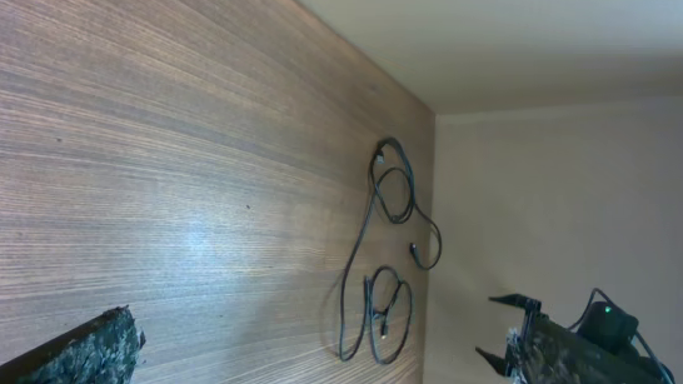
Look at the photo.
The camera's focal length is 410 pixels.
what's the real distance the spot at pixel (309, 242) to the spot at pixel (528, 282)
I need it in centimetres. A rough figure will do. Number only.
58

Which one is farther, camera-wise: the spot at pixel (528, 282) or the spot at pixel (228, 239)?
spot at pixel (528, 282)

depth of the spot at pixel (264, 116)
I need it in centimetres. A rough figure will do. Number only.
52

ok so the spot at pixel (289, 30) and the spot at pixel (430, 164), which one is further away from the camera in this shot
spot at pixel (430, 164)

